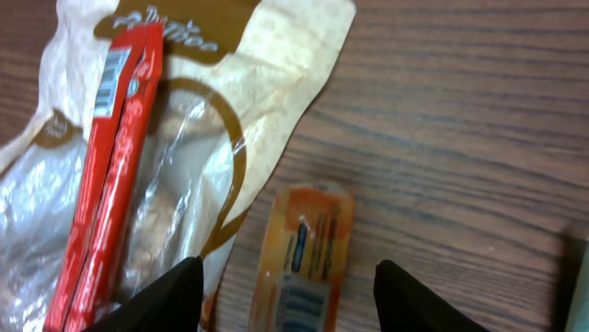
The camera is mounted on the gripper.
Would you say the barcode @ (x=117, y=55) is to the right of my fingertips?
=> No.
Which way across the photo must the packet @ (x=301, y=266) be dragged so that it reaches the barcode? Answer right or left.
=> Left.
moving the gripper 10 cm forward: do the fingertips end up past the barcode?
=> Yes.
